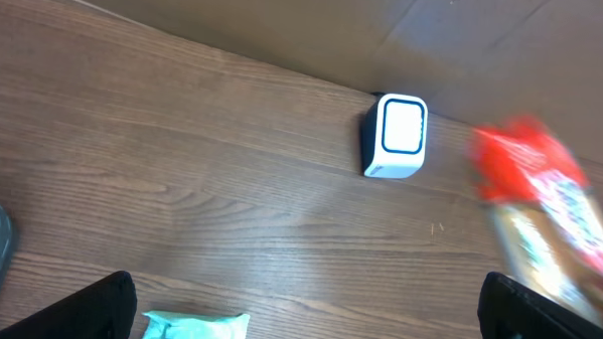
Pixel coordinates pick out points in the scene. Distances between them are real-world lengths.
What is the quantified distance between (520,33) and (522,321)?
1.665ft

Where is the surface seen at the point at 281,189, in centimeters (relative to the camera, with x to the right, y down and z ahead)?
(-3.2, 3.2, 51.9)

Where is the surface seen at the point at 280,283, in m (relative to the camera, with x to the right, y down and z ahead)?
(-0.031, 0.166, 0.475)

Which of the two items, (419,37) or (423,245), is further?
(423,245)

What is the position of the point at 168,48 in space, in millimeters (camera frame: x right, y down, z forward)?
(-221, -201, 546)

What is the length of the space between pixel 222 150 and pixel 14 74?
1.025 ft

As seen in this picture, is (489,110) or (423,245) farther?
(489,110)

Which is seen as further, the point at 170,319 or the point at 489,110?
the point at 489,110

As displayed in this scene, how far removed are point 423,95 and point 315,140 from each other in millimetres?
226

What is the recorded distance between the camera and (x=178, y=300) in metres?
0.43

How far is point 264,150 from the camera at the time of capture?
0.53 m

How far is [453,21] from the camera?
452 mm

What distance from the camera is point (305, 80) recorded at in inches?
23.40

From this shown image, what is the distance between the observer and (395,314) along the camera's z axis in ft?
1.65

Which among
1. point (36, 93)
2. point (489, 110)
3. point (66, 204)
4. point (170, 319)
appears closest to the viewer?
point (170, 319)

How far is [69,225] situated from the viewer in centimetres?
43.0

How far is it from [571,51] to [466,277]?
379 mm

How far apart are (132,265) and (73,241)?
0.08m

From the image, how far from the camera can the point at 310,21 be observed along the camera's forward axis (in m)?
0.49

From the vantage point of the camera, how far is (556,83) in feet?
1.72

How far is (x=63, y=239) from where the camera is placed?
423mm

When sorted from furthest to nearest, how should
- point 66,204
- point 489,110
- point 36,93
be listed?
1. point 489,110
2. point 36,93
3. point 66,204

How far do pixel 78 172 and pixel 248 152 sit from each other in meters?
0.24
